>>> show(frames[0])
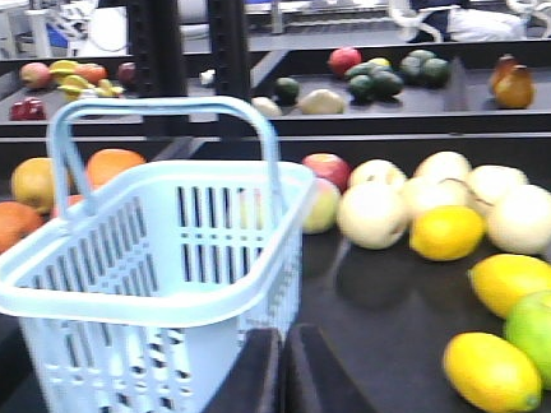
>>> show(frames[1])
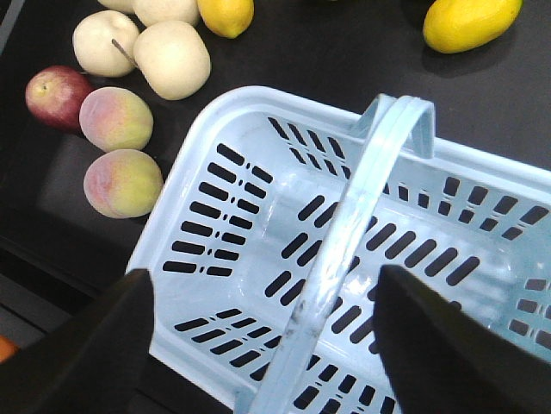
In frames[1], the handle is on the right.
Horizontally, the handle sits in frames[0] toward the left.
